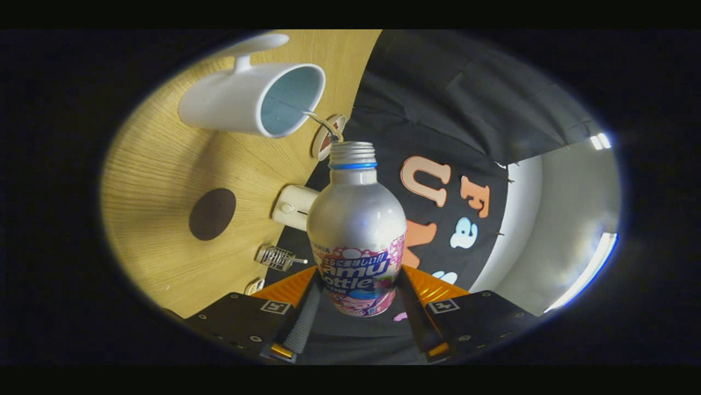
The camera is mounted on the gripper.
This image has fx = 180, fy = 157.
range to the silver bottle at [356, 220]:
9 cm
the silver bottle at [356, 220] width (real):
6 cm
